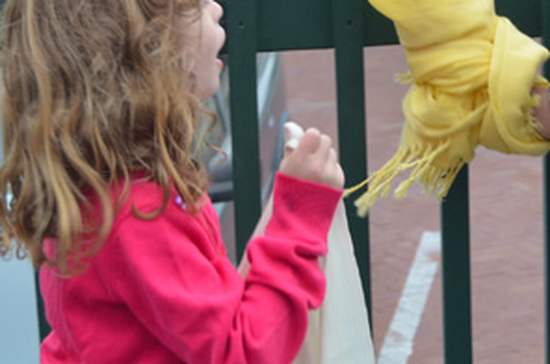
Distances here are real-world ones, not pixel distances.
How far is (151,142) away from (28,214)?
18 cm

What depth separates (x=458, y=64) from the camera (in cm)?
222

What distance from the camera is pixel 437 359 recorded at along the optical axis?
547 centimetres

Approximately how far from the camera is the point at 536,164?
806 centimetres

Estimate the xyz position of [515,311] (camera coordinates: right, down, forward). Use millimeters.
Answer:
(995, 535, 5895)

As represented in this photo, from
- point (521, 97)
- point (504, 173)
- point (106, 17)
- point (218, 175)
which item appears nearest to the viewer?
point (106, 17)

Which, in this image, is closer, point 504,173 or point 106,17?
point 106,17

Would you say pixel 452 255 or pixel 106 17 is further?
pixel 452 255

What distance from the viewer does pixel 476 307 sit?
5.91m

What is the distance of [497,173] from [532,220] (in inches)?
32.7

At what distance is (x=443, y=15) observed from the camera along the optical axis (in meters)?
2.19

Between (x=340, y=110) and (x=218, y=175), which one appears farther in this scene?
(x=218, y=175)

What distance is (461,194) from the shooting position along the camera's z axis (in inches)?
95.8

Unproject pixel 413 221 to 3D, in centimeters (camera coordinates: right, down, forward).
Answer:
(68, 20, 706)

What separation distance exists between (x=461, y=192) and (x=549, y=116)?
231 mm

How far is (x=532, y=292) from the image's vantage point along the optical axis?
20.0 ft

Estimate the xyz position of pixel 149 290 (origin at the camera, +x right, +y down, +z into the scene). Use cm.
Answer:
(-15, 13, 178)

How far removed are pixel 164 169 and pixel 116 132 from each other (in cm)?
8

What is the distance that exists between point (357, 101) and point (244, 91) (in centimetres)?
19

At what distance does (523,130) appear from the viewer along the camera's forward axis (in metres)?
2.26

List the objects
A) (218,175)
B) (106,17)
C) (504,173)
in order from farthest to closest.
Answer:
(504,173) → (218,175) → (106,17)

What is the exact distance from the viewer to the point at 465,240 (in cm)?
246

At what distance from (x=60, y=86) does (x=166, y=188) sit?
187 millimetres
